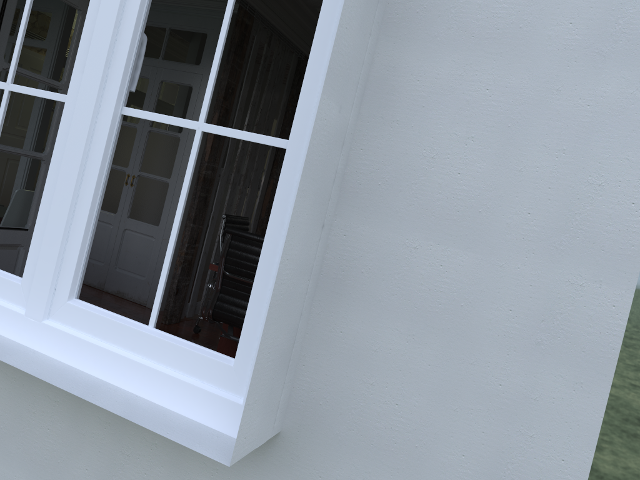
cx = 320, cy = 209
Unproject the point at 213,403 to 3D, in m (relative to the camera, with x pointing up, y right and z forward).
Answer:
(-0.48, -0.26, 1.36)

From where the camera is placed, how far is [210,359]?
4.54 ft

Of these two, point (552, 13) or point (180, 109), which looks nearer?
point (552, 13)

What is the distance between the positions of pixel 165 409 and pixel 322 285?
0.50 metres

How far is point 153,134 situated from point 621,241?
15.2 ft

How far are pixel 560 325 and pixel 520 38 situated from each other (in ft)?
2.19

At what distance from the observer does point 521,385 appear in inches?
48.8

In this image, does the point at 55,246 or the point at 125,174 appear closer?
the point at 55,246

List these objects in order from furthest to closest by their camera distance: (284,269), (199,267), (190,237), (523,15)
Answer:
(199,267) > (190,237) > (523,15) > (284,269)

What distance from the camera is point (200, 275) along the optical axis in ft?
16.5

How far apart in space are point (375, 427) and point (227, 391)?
37 centimetres

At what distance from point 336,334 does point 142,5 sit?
3.47 feet

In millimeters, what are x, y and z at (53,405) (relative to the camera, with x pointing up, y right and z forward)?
(-605, -819, 1700)

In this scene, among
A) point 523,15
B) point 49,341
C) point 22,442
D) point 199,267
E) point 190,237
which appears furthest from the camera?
point 199,267

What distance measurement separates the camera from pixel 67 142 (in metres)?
1.59

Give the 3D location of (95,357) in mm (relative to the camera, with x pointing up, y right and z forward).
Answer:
(-401, -604, 1491)

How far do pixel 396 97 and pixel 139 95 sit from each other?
14.5ft

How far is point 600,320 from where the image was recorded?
47.0 inches

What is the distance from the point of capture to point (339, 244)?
1417 mm

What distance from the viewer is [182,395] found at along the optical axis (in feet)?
4.55

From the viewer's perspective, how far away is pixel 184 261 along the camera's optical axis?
15.2 ft

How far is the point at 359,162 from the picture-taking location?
55.8 inches

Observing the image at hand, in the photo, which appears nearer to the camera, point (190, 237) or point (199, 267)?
point (190, 237)
